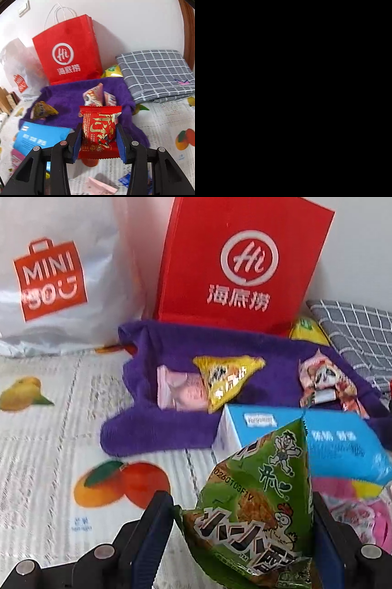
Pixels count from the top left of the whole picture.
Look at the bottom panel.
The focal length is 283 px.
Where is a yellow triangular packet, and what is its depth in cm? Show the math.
Location: (225, 380)
Opposite edges: (203, 384), (265, 366)
Apparent span = sqrt((265 - 203)^2 + (384 - 366)^2) = 65 px
Physical span: about 6.5 cm
Depth = focal length * physical span / apparent span = 283 * 6.5 / 65 = 28.3 cm
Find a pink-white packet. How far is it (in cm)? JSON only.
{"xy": [326, 382], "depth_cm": 35.6}
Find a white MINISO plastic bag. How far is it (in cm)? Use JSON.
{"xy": [44, 244], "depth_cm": 21.7}
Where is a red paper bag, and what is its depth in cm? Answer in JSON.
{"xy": [242, 254], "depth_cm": 34.1}
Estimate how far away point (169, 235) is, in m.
0.324
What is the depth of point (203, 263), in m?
0.339
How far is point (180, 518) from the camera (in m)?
0.110
